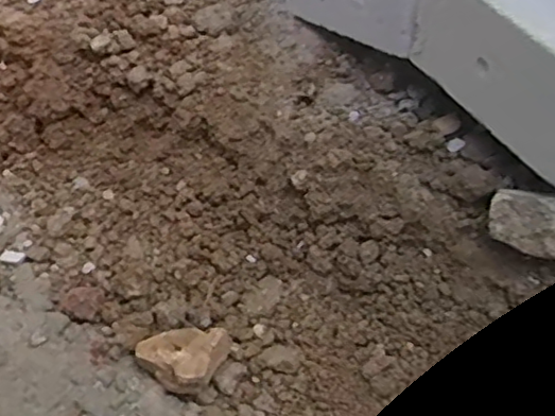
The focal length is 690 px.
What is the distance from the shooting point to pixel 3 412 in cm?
56.6

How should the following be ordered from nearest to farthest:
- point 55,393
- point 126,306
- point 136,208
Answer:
point 55,393, point 126,306, point 136,208

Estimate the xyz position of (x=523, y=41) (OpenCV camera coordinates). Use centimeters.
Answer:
(18.8, -12.7, 52.8)

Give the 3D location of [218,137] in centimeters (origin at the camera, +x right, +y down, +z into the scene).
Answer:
(-6.1, -7.3, 71.8)

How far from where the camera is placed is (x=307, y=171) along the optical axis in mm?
666

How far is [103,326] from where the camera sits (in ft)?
2.126

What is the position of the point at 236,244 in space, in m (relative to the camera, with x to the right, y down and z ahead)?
(-0.041, 0.036, 0.687)

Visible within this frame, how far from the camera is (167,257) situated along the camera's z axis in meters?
0.688

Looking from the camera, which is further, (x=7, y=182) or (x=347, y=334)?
(x=7, y=182)

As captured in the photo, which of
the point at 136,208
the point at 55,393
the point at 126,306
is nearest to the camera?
the point at 55,393

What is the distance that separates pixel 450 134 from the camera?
646 millimetres

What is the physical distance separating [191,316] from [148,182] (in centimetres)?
16.6

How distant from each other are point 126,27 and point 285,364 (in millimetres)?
401

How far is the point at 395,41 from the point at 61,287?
1.300 ft

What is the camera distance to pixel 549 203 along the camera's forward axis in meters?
0.558

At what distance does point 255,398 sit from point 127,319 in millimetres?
140

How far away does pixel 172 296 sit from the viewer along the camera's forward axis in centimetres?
65.8

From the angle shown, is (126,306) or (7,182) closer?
(126,306)

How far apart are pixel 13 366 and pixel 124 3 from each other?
405 millimetres

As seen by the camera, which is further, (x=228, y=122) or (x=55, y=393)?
(x=228, y=122)

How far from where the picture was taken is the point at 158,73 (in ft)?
2.393

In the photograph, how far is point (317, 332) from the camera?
634 mm

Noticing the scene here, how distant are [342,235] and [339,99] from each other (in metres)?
0.146
